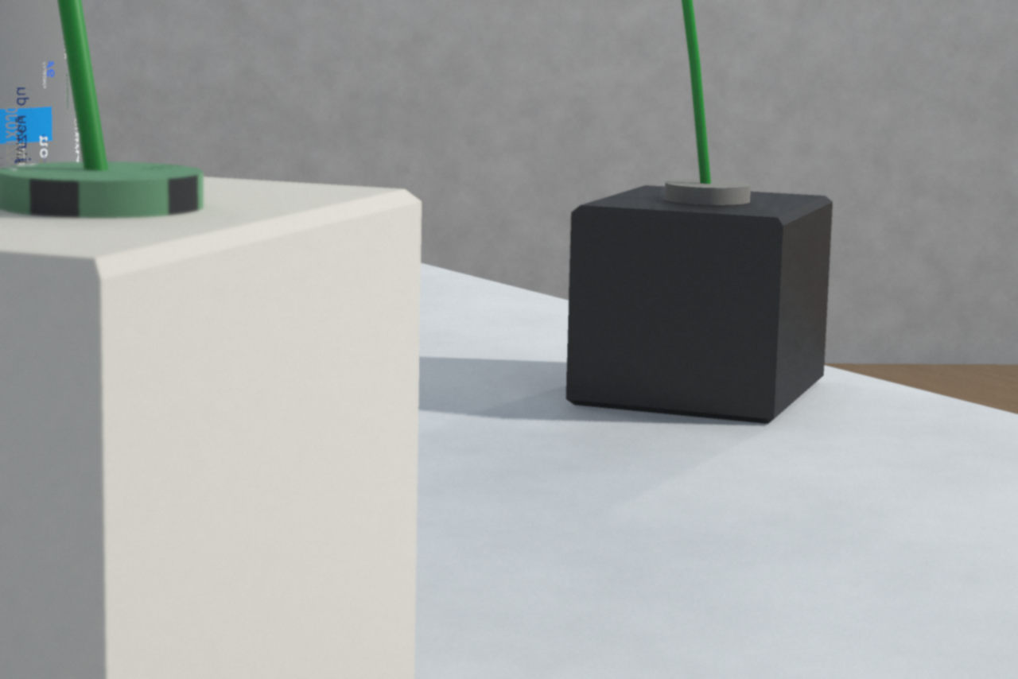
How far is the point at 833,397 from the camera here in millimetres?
600

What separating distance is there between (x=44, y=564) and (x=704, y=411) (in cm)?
35.1

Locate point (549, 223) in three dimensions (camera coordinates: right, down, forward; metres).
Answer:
(0.087, -0.247, 4.232)

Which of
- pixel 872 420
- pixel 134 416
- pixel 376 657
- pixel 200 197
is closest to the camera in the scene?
pixel 134 416

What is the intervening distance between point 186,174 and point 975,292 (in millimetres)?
4208

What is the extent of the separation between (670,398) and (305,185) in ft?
0.897

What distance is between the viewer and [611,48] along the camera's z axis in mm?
4177

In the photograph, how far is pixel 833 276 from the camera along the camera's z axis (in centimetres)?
430.7

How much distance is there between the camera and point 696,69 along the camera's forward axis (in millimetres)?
584

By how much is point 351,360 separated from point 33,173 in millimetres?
53

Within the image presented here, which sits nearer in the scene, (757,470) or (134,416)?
(134,416)

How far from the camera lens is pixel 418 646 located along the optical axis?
1.205 ft

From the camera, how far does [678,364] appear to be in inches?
22.28

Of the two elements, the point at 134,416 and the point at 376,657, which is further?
the point at 376,657

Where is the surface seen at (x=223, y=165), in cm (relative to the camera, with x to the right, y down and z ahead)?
(-59.8, -36.3, 414.9)

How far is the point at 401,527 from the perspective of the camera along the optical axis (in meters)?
0.312

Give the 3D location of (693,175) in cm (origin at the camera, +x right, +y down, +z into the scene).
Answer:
(39.3, -35.1, 424.1)

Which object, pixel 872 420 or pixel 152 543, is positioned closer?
pixel 152 543

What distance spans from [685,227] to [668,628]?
0.199 meters

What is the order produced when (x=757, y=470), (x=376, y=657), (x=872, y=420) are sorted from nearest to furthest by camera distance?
(x=376, y=657) → (x=757, y=470) → (x=872, y=420)

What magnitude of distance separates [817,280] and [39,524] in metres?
0.400

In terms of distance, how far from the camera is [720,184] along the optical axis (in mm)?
588

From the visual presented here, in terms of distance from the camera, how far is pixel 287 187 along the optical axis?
1.006ft
